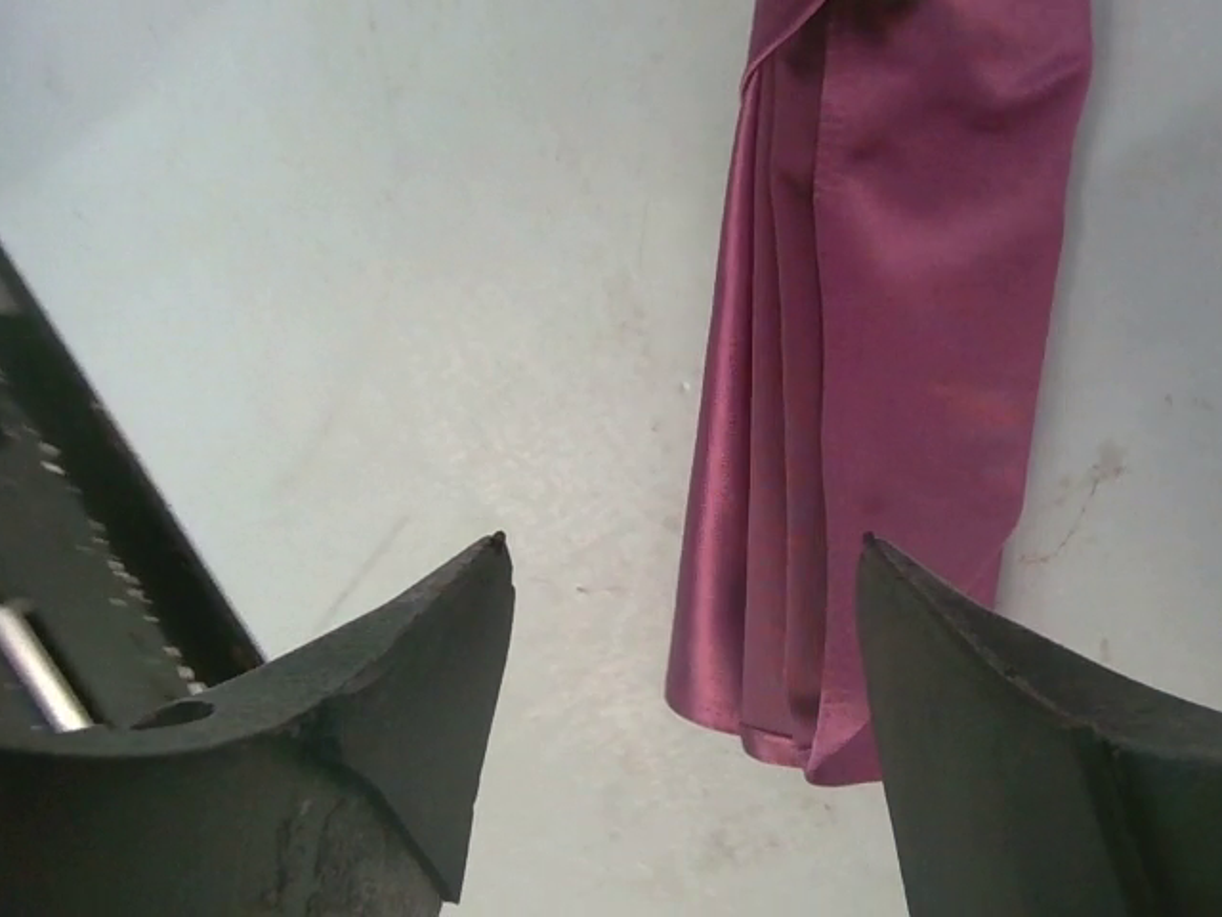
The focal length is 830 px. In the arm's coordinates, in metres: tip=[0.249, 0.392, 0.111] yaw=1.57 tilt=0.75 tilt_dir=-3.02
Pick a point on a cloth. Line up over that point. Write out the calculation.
Cloth: pixel (911, 106)
Going straight down, the gripper lands at: (717, 472)
Error right in the image: about 0.049 m
Error up in the image: about 0.098 m
Image right, in the arm's axes = (cos(yaw), sin(yaw)) = (cos(1.57), sin(1.57)) = (0.001, 1.000)
Image up, in the arm's axes = (-sin(yaw), cos(yaw)) = (-1.000, 0.001)
Move = error right * image right + error up * image up = 0.049 * (0.001, 1.000) + 0.098 * (-1.000, 0.001) = (-0.098, 0.049) m
Goal = tip + move = (0.249, 0.392) + (-0.098, 0.049) = (0.151, 0.441) m
Distance to move = sqrt((-0.098)^2 + 0.049^2) = 0.110 m
Lined up before moving (within 0.02 m)? 0.110 >= 0.02, so no
